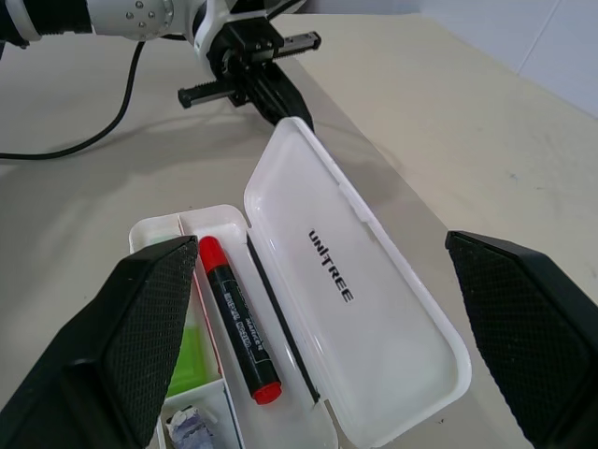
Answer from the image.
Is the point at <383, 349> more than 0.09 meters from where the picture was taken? Yes.
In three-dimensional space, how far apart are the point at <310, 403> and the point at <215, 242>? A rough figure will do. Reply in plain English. The real-world distance between the point at <310, 403> and the point at <215, 242> is approximately 0.13 meters.
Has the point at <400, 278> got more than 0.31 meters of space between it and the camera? No.
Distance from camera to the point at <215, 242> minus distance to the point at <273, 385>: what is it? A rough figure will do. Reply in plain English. Compared with the point at <273, 385>, the point at <215, 242> is farther from the lens by 0.07 meters.
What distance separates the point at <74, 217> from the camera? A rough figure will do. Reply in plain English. The point at <74, 217> lies at roughly 0.30 meters from the camera.
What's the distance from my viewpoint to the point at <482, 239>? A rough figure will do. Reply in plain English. Measured from the camera, the point at <482, 239> is 0.09 meters away.
